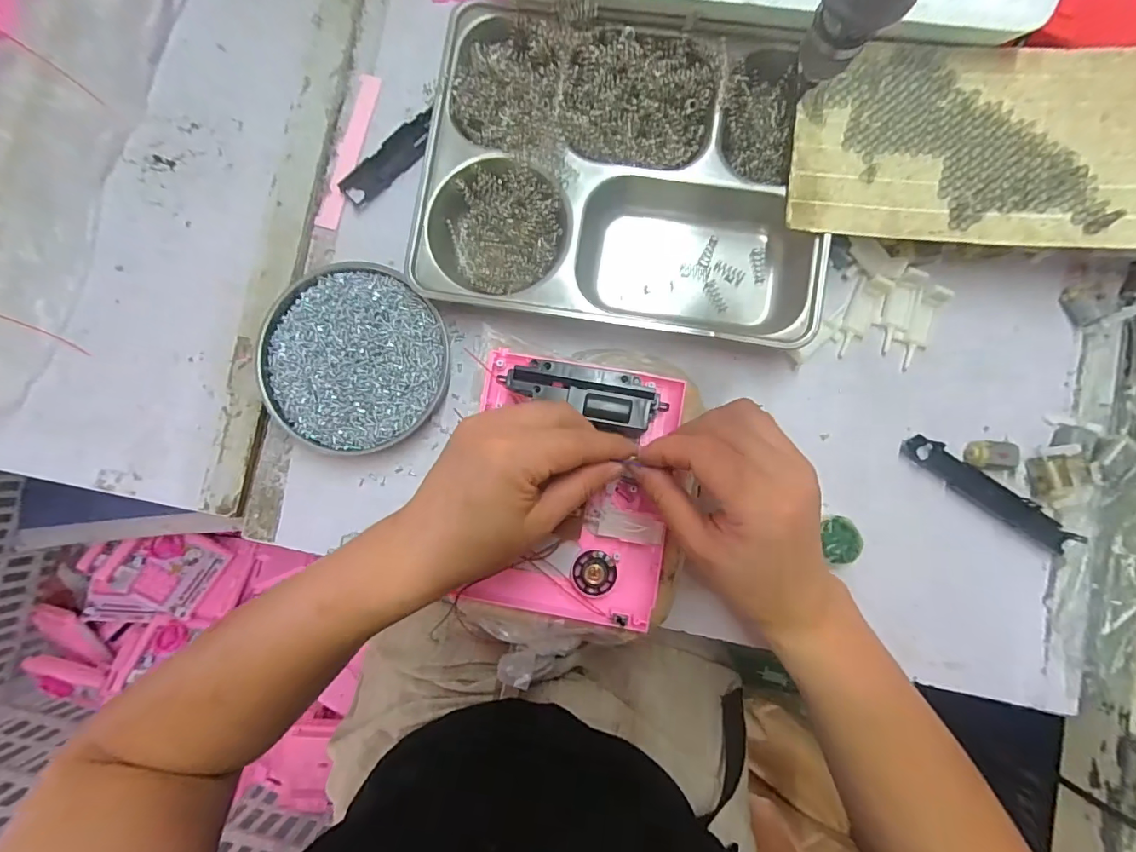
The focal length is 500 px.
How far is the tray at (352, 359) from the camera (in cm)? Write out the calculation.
Edges: (256, 358), (450, 358)
True span ≈ 14.0 cm
Apparent span = 450 - 256 = 194 px
Depth = focal length · true span / apparent span = 500 · 14.0 / 194 = 36.1 cm
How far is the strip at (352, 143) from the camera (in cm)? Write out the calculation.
Edges: (370, 75), (325, 229)
True span ≈ 12.4 cm
Apparent span = √((370 - 325)² + (229 - 75)²) = 160 px
Depth = focal length · true span / apparent span = 500 · 12.4 / 160 = 38.8 cm
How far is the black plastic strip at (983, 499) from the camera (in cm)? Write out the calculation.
Edges: (904, 440), (1065, 543)
True span ≈ 13.3 cm
Apparent span = √((1065 - 904)² + (543 - 440)²) = 191 px
Depth = focal length · true span / apparent span = 500 · 13.3 / 191 = 34.8 cm
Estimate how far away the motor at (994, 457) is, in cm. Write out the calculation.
Edges: (962, 455), (1020, 456)
True span ≈ 4.0 cm
Apparent span = √((1020 - 962)² + (456 - 455)²) = 58 px
Depth = focal length · true span / apparent span = 500 · 4.0 / 58 = 34.5 cm
